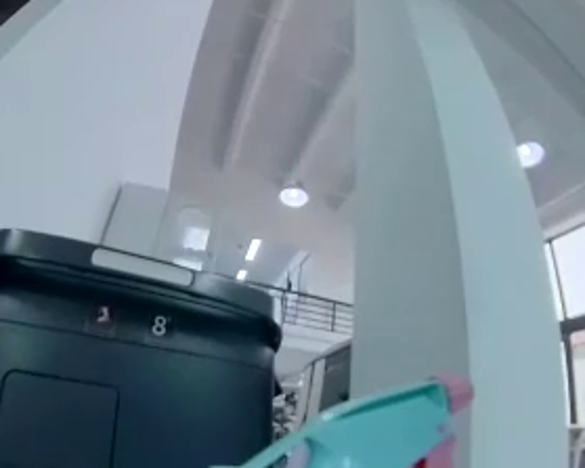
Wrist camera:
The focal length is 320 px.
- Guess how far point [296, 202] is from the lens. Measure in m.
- around 6.271 metres
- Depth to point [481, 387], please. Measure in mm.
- around 246 millimetres
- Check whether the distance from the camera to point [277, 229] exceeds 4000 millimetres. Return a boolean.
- true
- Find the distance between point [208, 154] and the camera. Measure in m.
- around 5.722 metres
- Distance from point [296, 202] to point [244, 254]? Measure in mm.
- around 1469 millimetres
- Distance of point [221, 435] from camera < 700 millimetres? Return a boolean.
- true
